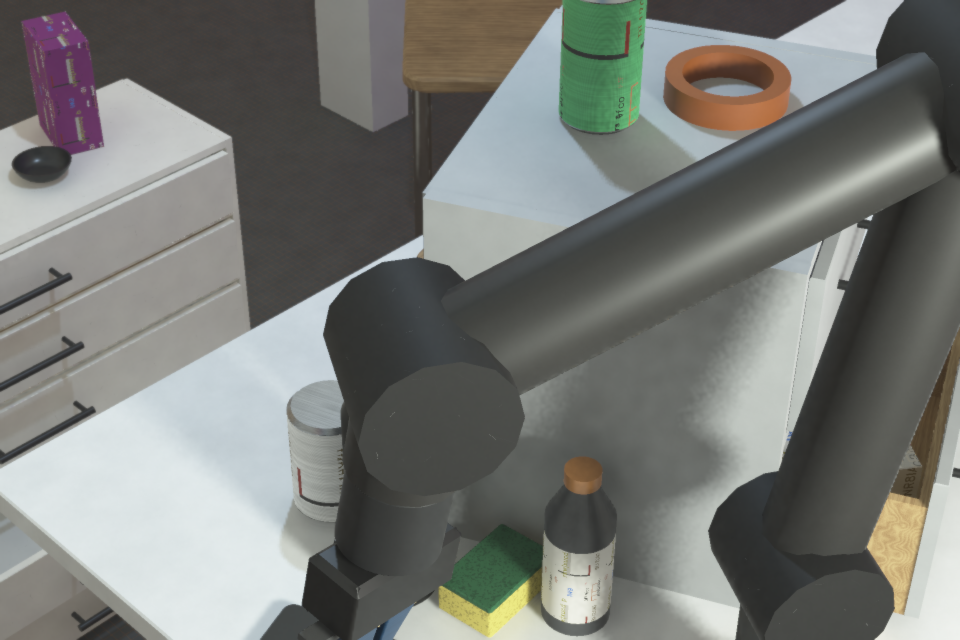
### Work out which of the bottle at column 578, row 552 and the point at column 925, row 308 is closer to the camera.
the point at column 925, row 308

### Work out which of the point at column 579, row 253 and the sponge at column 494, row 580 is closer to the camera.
the point at column 579, row 253

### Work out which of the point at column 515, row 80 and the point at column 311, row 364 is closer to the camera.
the point at column 515, row 80

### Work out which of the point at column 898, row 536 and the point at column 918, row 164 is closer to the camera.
the point at column 918, row 164

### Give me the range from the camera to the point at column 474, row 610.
1.36 metres

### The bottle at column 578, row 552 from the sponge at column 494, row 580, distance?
0.09 metres

